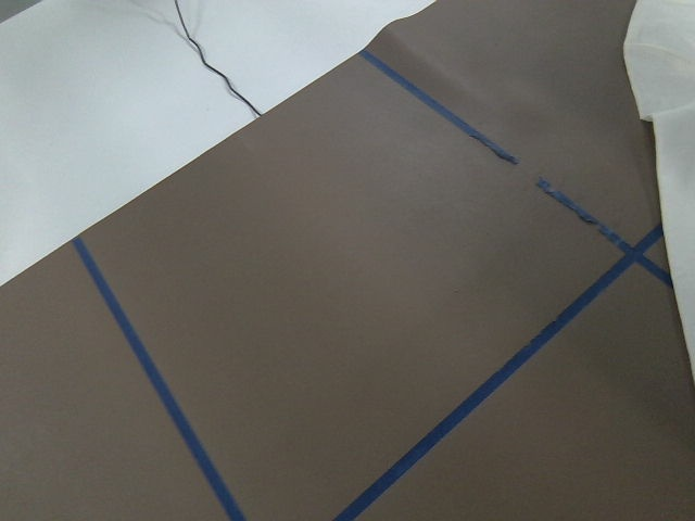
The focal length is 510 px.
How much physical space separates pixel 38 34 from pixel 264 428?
2.913 ft

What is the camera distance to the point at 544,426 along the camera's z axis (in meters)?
0.40

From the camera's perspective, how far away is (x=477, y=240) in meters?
0.49

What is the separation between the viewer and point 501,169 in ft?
1.72

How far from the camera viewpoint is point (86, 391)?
0.46 meters

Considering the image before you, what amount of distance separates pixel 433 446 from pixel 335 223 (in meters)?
0.23

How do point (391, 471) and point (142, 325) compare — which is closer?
point (391, 471)

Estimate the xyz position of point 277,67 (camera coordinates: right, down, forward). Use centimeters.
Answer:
(-11.1, -30.8, 79.5)

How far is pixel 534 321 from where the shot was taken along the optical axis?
0.44 metres

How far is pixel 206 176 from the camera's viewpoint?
567 mm

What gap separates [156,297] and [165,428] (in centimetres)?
13.0

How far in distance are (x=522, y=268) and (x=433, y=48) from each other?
12.39 inches

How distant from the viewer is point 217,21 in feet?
2.85

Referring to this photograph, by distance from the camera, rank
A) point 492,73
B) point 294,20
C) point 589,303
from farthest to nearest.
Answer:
point 294,20, point 492,73, point 589,303

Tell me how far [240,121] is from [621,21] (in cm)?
51.5

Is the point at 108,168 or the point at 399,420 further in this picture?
the point at 108,168

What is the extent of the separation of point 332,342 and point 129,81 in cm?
61.7

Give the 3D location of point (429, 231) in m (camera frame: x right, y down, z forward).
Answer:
(0.081, -0.031, 0.499)

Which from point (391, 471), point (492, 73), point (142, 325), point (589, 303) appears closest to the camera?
point (391, 471)

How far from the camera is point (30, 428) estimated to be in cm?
45.1

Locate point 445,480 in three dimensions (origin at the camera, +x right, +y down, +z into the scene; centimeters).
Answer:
(7.6, 16.8, 39.1)

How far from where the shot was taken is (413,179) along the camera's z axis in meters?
0.53

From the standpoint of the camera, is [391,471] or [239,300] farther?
[239,300]
